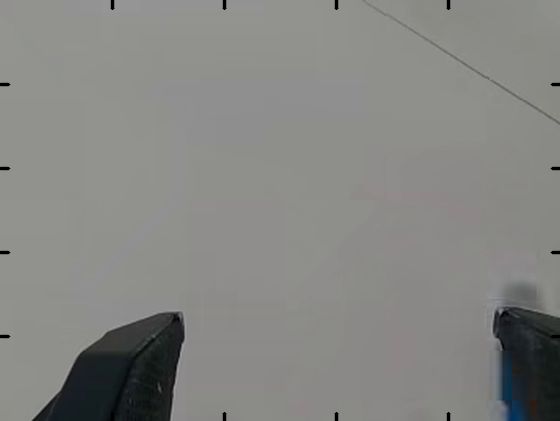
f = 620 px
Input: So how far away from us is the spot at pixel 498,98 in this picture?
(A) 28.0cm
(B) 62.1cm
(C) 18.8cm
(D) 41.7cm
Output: (A)
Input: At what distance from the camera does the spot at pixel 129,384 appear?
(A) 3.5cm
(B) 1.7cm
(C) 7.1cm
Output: (C)
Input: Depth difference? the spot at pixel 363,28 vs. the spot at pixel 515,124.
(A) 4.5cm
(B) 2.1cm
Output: (A)
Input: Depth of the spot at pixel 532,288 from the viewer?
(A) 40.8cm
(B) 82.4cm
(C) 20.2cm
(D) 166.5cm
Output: (C)
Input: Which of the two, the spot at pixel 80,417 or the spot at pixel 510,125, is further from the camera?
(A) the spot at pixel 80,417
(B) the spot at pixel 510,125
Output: (B)
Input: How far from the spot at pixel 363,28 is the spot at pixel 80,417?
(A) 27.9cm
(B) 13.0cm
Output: (A)
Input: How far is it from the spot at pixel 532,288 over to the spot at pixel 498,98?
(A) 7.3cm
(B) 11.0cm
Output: (B)
